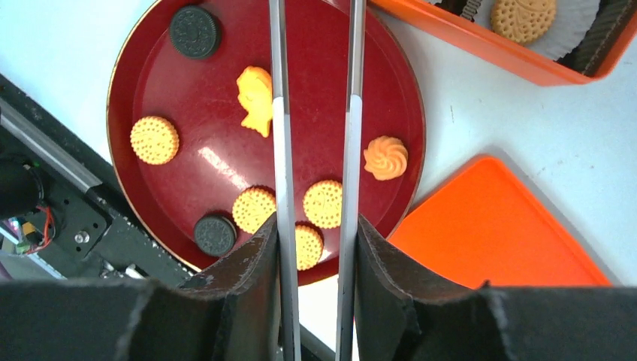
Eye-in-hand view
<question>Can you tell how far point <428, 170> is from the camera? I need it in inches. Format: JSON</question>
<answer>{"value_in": 12.4}</answer>
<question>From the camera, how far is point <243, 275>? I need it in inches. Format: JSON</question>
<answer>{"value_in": 3.0}</answer>
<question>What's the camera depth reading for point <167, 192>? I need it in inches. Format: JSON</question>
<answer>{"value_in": 13.6}</answer>
